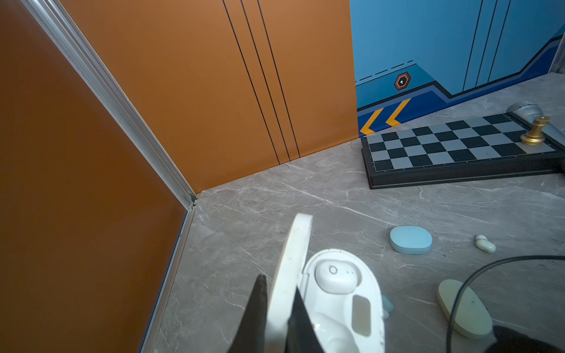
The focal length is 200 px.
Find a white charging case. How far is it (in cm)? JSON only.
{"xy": [374, 305], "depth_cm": 9.5}
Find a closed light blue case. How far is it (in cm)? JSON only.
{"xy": [410, 240], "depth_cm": 32.6}
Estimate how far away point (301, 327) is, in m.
0.063
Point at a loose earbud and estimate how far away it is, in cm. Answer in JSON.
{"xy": [485, 243], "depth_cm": 29.9}
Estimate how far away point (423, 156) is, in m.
0.432
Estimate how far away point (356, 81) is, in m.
0.561
